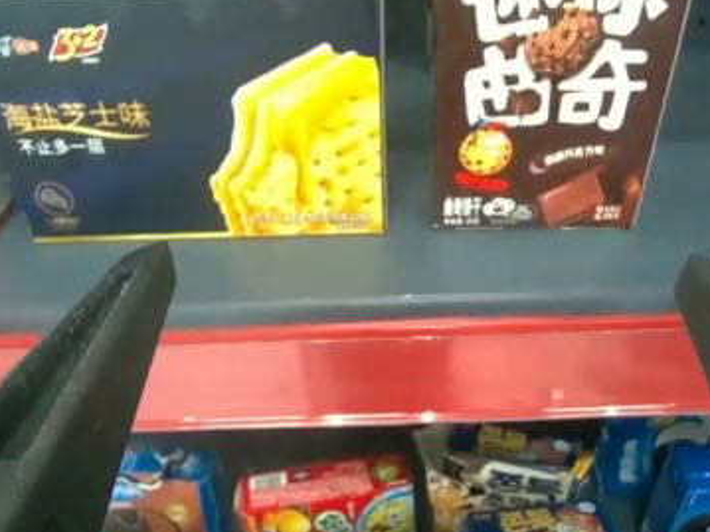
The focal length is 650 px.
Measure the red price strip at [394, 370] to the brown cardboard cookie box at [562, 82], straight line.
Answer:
12.8 cm.
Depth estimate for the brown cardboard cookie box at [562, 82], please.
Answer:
25.2 cm.
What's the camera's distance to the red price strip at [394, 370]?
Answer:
25.0 cm.
